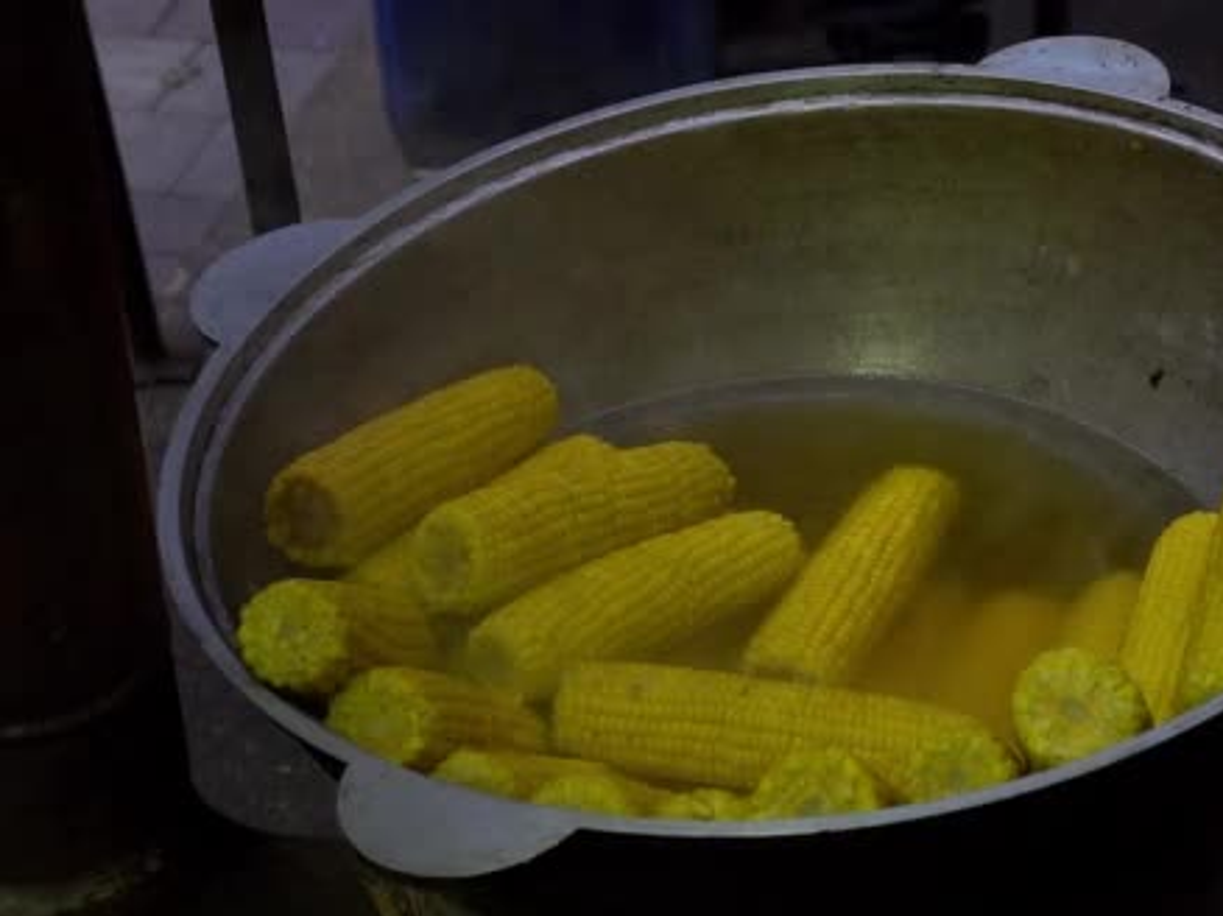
<question>The pot's side handle lug at (x=439, y=825) or the yellow corn cob at (x=766, y=730) bigger?</question>
<answer>the yellow corn cob</answer>
<question>Find the true width of the yellow corn cob at (x=766, y=730). [centimetres]</question>
<answer>~4 centimetres</answer>
<question>Estimate the real-world distance between the metal pot rim at (x=774, y=99) and the aluminum pot body at (x=864, y=286). [centimetres]</question>
<answer>~13 centimetres</answer>
